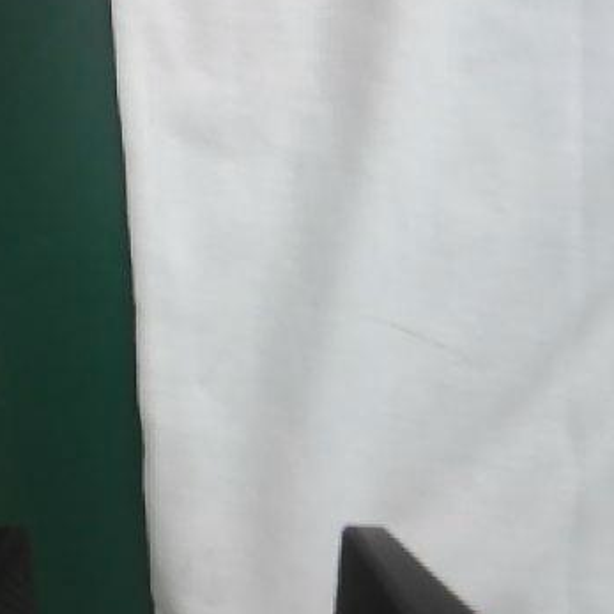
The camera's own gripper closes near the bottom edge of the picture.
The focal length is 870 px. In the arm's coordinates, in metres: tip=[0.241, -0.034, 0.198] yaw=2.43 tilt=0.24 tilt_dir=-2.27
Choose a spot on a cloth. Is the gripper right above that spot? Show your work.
Cloth: pixel (443, 223)
Going straight down, the gripper lands at: (188, 420)
Gap right in the picture ≈ 0.070 m
Gap up in the picture ≈ 0.052 m
Picture right, in the arm's axes = (cos(yaw), sin(yaw)) = (cos(2.43), sin(2.43)) = (-0.757, 0.653)
Picture up, in the arm's axes = (-sin(yaw), cos(yaw)) = (-0.653, -0.757)
Move = gap right × picture right + gap up × picture up = 0.070 × (-0.757, 0.653) + 0.052 × (-0.653, -0.757) = (-0.087, 0.006) m
Target = tip + move = (0.241, -0.034) + (-0.087, 0.006) = (0.154, -0.028) m
Length of the move = √((-0.087)² + 0.006²) = 0.087 m
Lined up (within 0.02 m)? 0.087 ≥ 0.02, so no
